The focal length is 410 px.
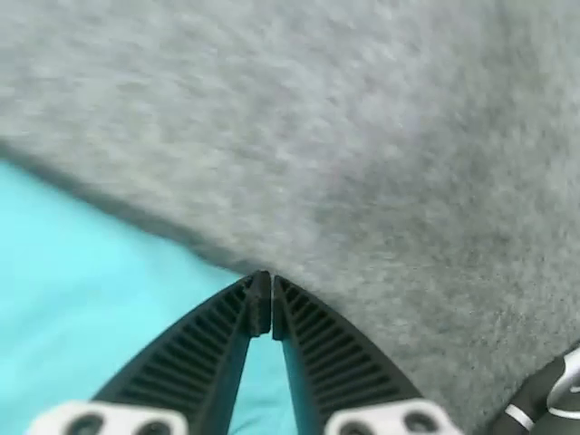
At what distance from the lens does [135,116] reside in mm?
166

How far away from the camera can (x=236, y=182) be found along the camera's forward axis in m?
0.17

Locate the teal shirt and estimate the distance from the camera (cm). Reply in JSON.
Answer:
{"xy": [82, 300], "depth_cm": 17.2}

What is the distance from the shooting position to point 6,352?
0.17 m

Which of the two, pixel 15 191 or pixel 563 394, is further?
pixel 563 394

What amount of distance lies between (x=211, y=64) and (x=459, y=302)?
151 millimetres

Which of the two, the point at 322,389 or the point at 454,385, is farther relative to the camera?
the point at 454,385

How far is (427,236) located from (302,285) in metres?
0.06

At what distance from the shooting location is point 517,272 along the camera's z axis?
7.53 inches

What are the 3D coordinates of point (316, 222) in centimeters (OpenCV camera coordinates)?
(0.8, 0.2, 17.9)

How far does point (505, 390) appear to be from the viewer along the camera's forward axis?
19.9 centimetres

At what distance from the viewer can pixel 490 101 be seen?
0.18 m

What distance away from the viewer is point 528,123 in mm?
183

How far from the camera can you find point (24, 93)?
160 millimetres

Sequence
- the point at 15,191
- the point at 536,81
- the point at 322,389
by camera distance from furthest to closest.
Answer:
the point at 536,81, the point at 15,191, the point at 322,389

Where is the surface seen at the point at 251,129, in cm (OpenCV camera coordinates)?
(-2.0, -3.7, 17.1)

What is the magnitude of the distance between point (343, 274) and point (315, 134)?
0.206 ft

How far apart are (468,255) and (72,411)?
0.547 feet
